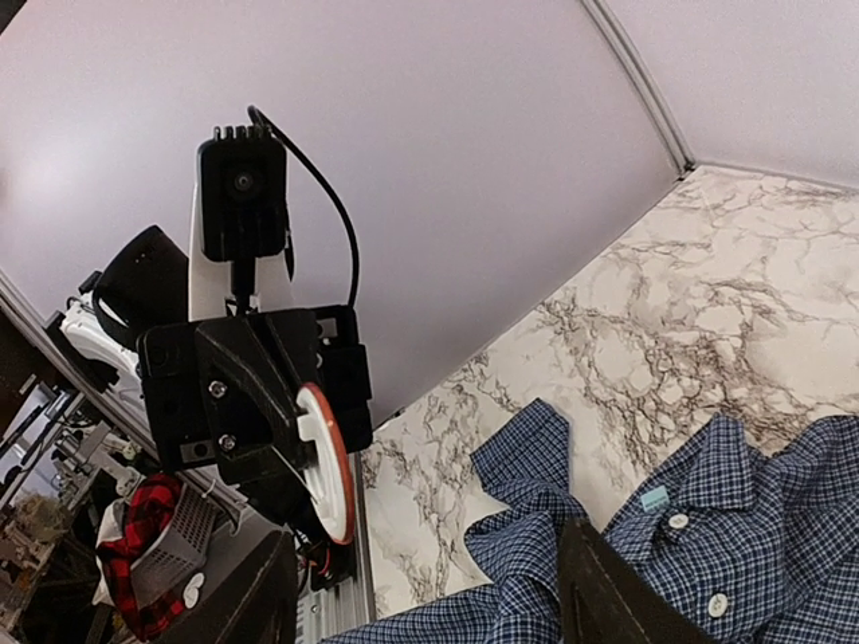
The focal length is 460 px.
Query: Which way is the white button at <717, 607>, left or right of the gripper jaws? Reply in plain English.
Result: From what I can see, right.
Query: Please tell me the depth of the white button at <717, 607> as seen from the camera. Measure in meters. Reply in plain English.
Result: Its depth is about 0.170 metres.
